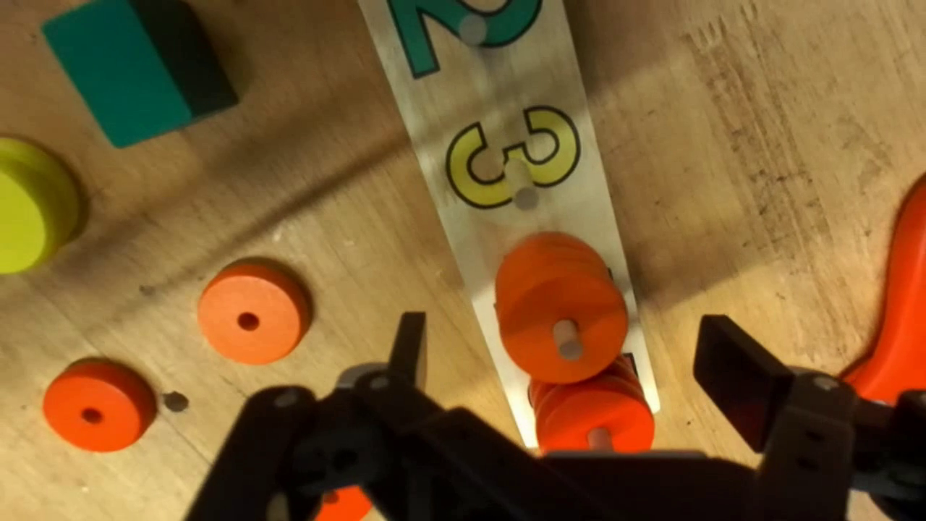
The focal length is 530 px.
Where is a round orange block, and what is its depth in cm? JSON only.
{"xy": [98, 406], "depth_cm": 19.6}
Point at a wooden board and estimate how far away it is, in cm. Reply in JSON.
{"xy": [490, 96], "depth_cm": 16.2}
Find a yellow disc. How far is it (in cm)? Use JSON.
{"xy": [40, 203], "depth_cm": 15.8}
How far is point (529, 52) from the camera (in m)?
0.157
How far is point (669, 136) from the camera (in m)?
0.171
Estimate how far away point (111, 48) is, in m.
0.128
